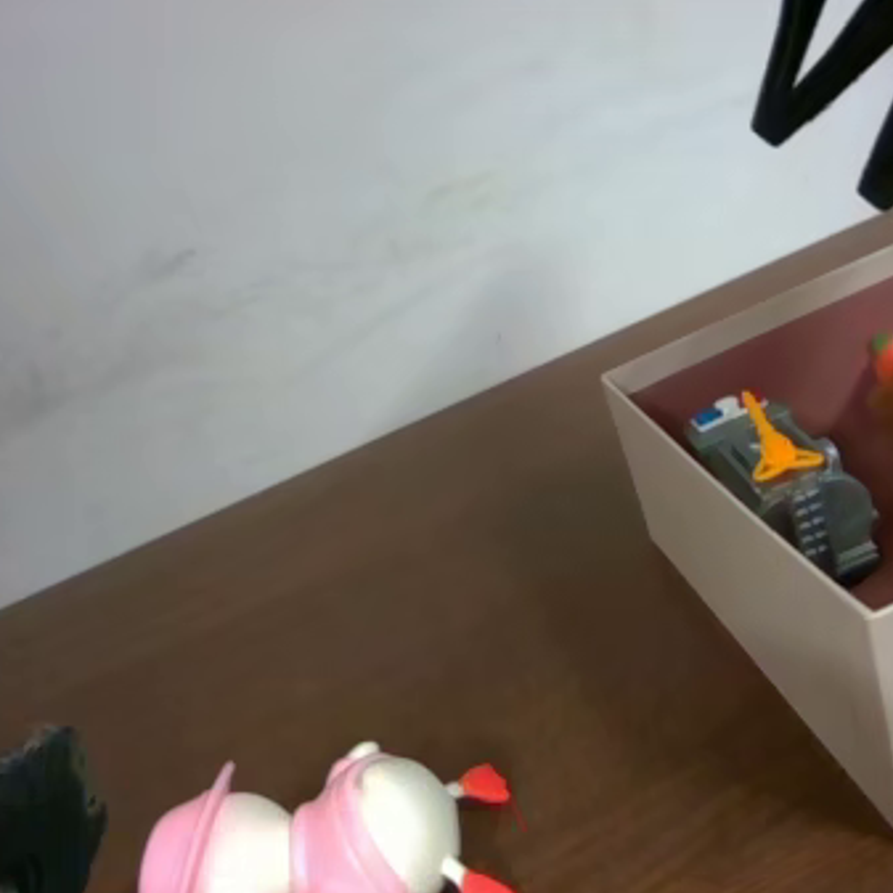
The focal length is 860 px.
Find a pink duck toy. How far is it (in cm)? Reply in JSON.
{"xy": [348, 859], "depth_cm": 26.9}
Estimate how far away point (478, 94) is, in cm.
56.4
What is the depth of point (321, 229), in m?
0.57
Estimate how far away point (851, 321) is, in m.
0.39
